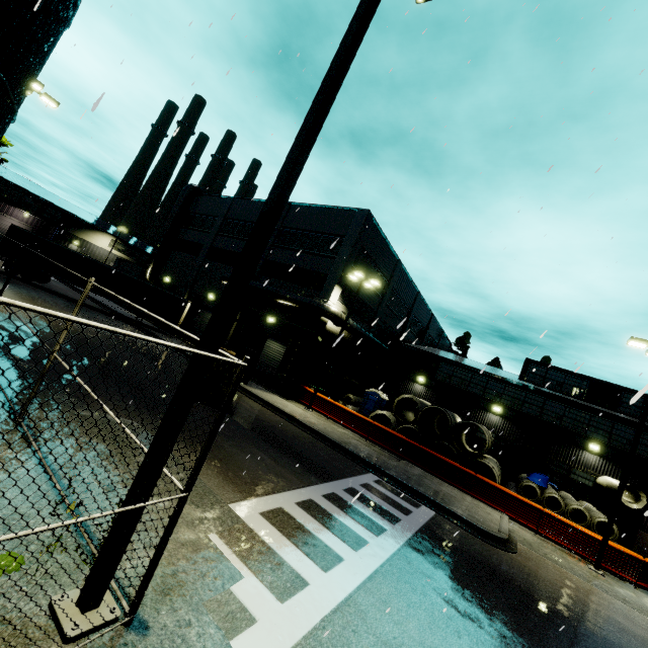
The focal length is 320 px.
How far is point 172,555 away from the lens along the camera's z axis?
15.6ft

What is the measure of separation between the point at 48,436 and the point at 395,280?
2914cm

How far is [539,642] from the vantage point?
679cm

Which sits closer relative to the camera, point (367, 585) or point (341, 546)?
point (367, 585)

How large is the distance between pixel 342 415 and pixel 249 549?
15624 millimetres

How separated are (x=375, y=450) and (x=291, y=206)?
69.8 feet

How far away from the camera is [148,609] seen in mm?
3826

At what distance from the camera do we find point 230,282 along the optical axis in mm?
3811

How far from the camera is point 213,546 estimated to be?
214 inches

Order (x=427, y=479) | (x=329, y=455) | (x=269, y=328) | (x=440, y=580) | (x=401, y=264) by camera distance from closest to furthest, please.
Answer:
(x=440, y=580) < (x=329, y=455) < (x=427, y=479) < (x=269, y=328) < (x=401, y=264)

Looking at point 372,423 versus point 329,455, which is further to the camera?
point 372,423

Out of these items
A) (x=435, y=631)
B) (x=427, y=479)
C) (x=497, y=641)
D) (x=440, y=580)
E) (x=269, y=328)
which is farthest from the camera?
(x=269, y=328)

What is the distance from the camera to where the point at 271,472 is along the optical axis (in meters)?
9.55

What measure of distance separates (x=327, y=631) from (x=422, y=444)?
16724 millimetres

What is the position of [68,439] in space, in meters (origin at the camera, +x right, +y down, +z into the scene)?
(-5.15, 2.33, 6.52)

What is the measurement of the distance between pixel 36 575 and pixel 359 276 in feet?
69.7

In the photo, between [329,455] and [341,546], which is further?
[329,455]

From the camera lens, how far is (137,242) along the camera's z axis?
6159cm

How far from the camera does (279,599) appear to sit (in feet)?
16.3

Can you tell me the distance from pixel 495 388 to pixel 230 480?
2340 centimetres

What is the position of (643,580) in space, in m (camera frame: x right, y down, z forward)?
(13.21, 10.61, 13.40)

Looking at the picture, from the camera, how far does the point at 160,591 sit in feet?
13.5

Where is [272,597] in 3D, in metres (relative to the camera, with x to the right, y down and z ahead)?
(-0.78, 4.18, 4.94)
